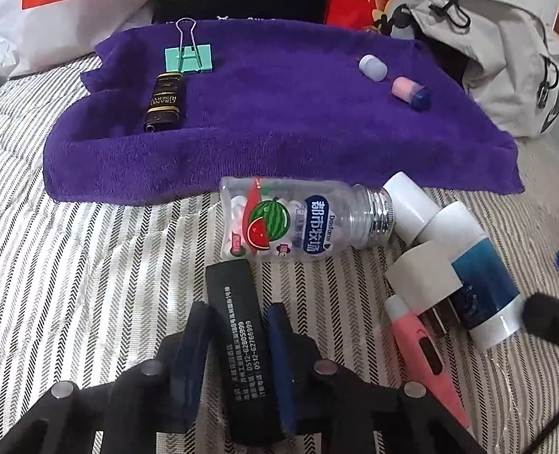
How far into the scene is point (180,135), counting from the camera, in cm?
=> 13.3
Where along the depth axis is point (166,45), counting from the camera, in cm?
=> 24.0
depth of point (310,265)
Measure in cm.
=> 14.4
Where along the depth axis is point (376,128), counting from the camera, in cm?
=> 21.4
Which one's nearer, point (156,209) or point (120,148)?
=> point (120,148)
